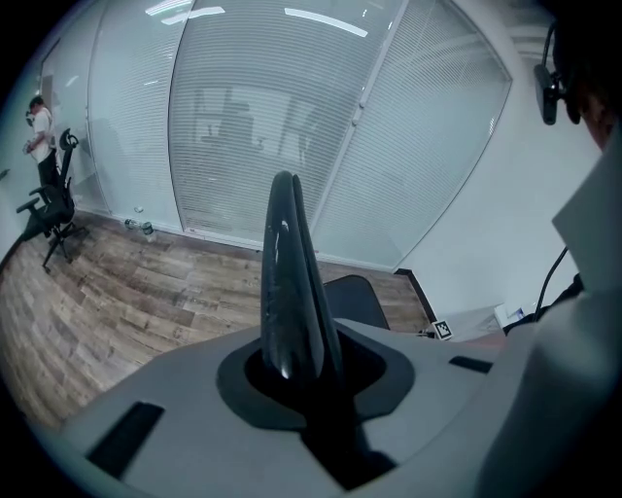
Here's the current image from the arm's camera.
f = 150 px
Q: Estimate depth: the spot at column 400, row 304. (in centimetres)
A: Approx. 131.8 centimetres.
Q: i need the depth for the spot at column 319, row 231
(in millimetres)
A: Approx. 1203 millimetres.
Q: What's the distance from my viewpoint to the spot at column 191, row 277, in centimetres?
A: Approx. 90.1 centimetres.
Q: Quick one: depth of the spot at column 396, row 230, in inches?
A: Approx. 48.3 inches.
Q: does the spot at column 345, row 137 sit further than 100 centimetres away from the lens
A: No.
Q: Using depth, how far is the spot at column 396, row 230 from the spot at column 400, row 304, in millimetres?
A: Approx. 765 millimetres.
